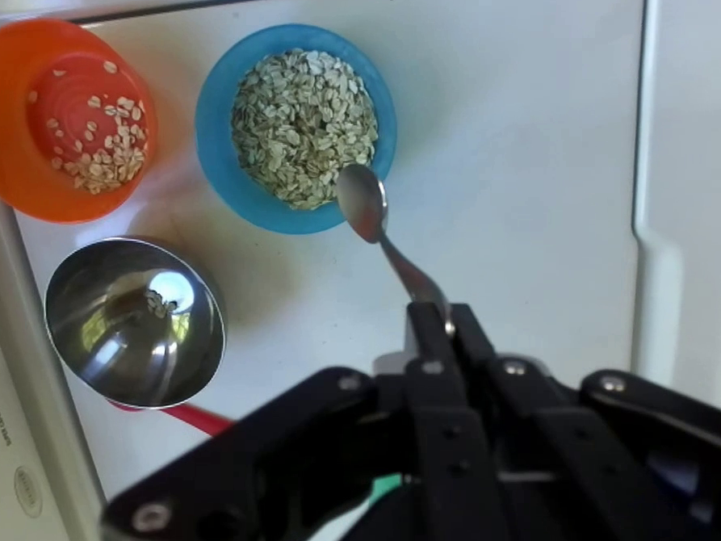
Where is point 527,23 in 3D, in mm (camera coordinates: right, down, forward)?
(101, -150, 368)

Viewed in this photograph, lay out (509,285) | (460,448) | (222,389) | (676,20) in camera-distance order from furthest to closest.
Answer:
(222,389) → (509,285) → (676,20) → (460,448)

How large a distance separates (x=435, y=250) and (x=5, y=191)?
28.8 cm

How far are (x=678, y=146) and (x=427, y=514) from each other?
0.382 m

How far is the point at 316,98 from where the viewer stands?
1.183 ft

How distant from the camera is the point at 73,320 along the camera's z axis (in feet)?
1.243

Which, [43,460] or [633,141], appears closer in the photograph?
[633,141]

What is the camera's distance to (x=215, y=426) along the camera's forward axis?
1.505ft

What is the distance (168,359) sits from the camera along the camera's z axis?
40.5cm

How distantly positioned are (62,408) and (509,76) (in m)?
0.414

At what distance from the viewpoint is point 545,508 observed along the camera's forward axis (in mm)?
91

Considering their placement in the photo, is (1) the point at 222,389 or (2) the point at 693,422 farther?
(1) the point at 222,389

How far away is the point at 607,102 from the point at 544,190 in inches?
2.52

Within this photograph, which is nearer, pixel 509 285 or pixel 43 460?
pixel 509 285

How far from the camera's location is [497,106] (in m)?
0.385

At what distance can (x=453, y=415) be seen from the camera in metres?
0.103

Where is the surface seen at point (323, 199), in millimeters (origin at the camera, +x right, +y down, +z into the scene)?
(-24, -45, 375)

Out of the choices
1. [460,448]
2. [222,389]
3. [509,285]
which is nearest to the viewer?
[460,448]

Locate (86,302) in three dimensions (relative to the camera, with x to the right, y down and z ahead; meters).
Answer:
(-0.181, 0.021, 0.382)

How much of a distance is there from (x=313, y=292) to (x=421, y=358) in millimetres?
299

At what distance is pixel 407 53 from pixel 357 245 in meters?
0.129

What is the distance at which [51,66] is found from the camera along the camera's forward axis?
0.375 metres

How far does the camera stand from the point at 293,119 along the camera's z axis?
0.364 metres
